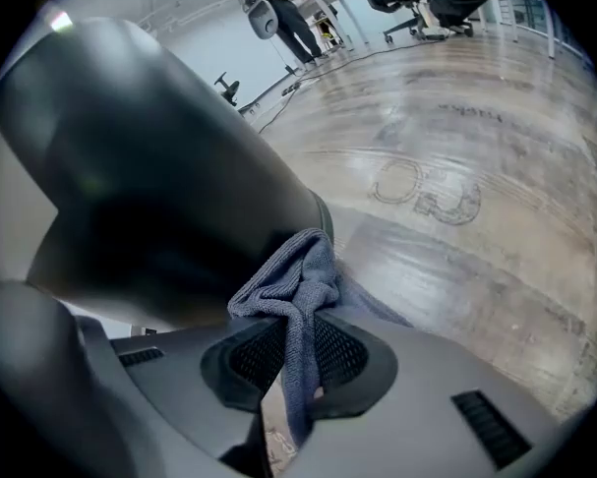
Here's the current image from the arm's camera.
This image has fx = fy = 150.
Is it the case that point (288, 291) is closer to the camera than point (362, 151)? (yes/no)
Yes.
Is it the case that point (209, 328) is closer to the camera than the cloth at (296, 275)? (yes/no)
Yes.
Is it the case that point (382, 171) is closer to the camera than point (362, 144)? (yes/no)
Yes.
What distance is point (345, 211) from the camera at? In meters, please.
Around 0.157 meters.
